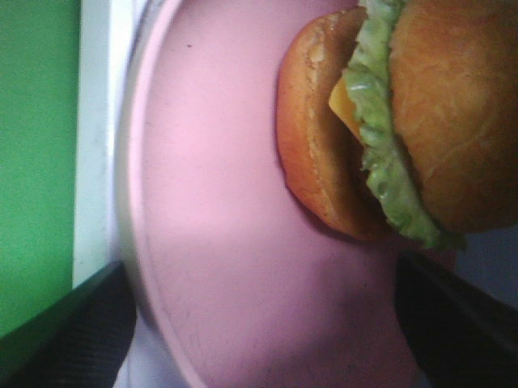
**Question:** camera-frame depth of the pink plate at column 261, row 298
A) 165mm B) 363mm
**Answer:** A) 165mm

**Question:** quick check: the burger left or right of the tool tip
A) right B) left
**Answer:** A) right

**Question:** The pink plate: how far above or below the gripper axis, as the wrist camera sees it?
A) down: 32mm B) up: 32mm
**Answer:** A) down: 32mm

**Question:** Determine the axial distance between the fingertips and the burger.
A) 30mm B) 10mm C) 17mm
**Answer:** A) 30mm

